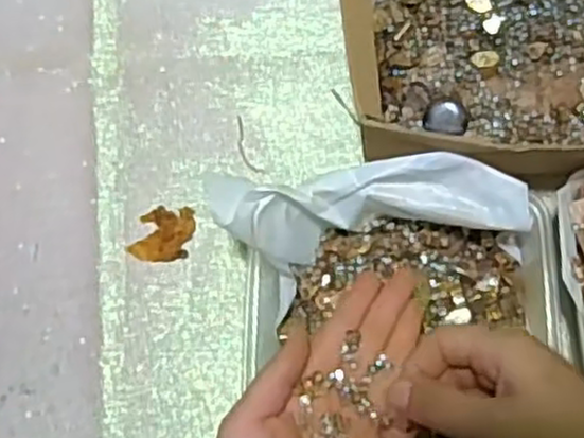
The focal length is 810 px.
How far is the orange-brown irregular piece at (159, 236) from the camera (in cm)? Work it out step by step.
Endpoints: (127, 245), (188, 245)
Physical size ≈ 3.7 cm
Size in the image = 188 - 127 = 61 px
Depth = focal length * physical size / size in the image = 810 * 3.7 / 61 = 49.1 cm
